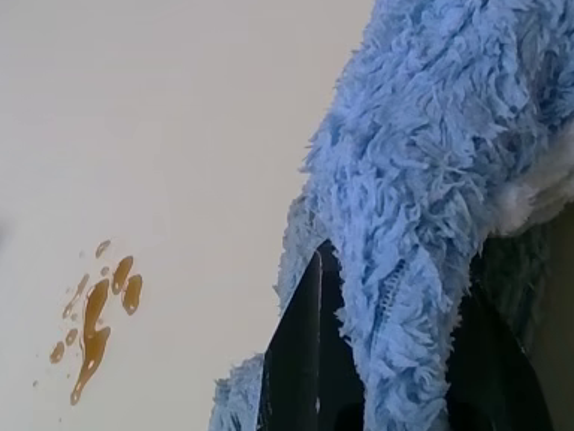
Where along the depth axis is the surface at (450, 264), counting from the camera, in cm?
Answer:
About 8.1 centimetres.
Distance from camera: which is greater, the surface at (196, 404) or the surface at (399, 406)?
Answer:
the surface at (196, 404)
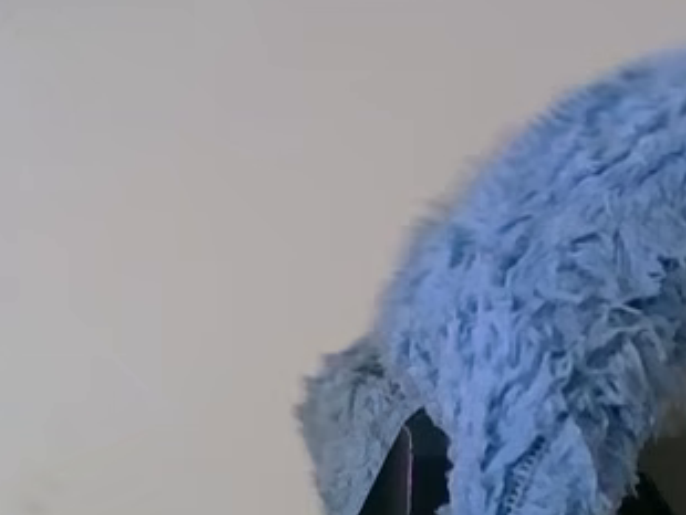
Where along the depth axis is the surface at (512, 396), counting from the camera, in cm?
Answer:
About 7.9 centimetres.
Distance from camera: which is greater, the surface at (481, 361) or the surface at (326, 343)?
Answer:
the surface at (326, 343)
